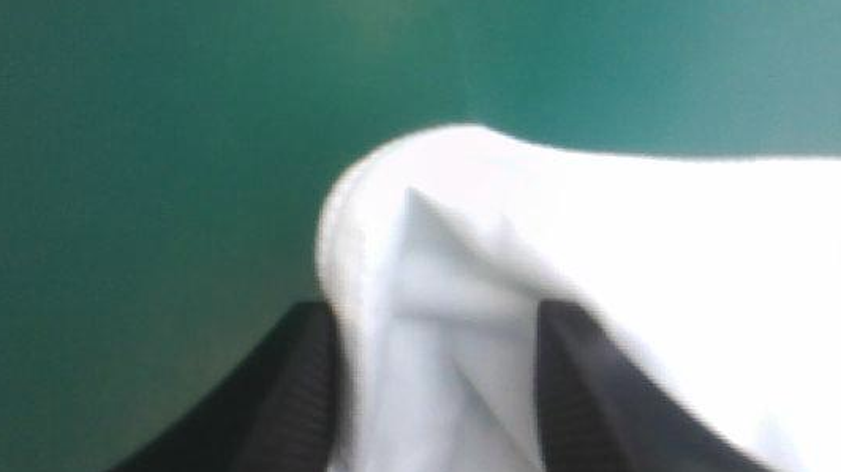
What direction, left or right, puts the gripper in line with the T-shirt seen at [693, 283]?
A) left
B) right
B) right

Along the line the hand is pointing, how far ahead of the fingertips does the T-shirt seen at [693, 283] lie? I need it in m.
0.009 m

